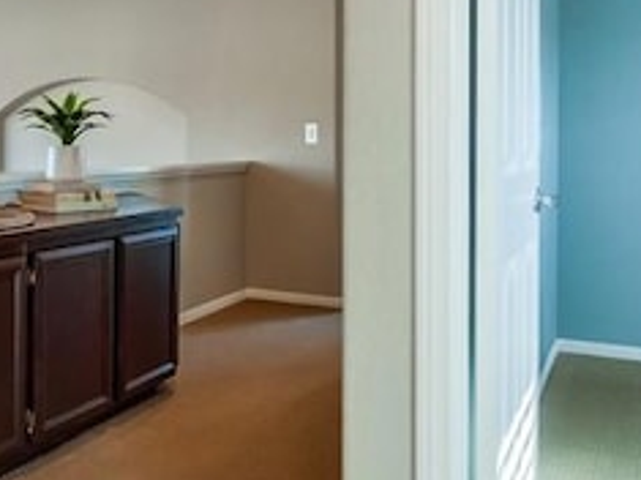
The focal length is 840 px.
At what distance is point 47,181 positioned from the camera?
3.32m

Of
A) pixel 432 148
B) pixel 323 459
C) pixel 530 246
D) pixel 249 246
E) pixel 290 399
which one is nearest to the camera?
pixel 432 148

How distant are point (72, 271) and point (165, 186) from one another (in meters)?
1.79

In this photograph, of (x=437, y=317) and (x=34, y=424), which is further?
(x=34, y=424)

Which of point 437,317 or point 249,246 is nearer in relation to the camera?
point 437,317

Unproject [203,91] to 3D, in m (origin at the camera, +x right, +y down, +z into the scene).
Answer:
(-0.80, -1.01, 5.57)

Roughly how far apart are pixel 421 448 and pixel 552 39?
2.82 meters

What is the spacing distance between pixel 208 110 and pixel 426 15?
4142 mm

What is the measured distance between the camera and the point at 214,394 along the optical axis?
12.2ft

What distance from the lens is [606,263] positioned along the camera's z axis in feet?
15.2

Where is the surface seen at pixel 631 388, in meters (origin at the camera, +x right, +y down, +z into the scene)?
(1.33, 0.64, 4.15)

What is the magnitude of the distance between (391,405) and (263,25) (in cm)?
404

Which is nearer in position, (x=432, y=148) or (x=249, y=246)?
(x=432, y=148)

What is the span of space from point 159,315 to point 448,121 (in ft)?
7.28

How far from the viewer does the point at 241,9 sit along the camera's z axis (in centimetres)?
539

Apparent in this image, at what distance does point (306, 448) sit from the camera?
3179 millimetres

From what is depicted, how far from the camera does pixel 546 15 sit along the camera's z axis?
3792mm

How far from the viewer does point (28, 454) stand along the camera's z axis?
2778mm

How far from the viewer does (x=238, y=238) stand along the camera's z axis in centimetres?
548

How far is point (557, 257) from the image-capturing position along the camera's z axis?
464 centimetres

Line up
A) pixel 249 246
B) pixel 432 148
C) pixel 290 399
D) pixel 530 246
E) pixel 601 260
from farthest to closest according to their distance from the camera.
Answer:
pixel 249 246 → pixel 601 260 → pixel 290 399 → pixel 530 246 → pixel 432 148

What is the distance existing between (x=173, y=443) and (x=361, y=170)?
1836 millimetres

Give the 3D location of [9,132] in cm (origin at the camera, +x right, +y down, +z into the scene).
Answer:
(-253, -87, 645)
